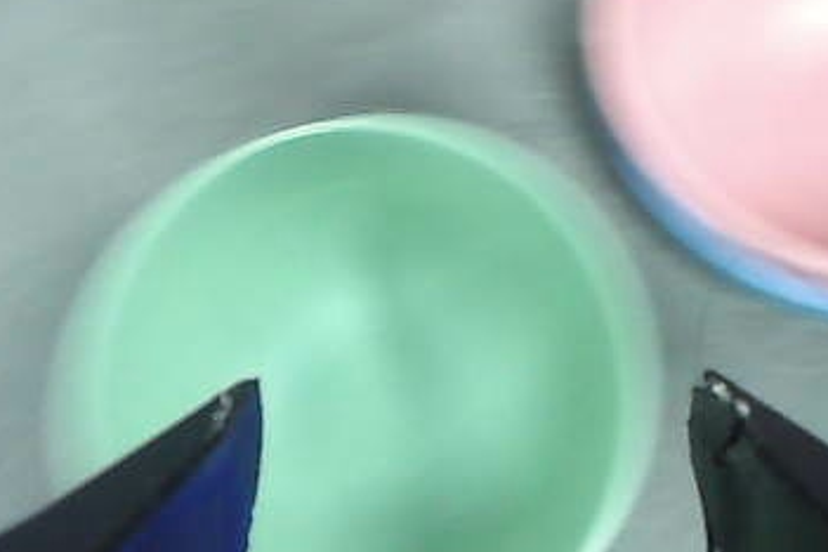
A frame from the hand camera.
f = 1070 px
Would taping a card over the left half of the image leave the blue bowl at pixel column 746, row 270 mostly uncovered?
Yes
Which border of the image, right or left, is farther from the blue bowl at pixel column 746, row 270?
Left
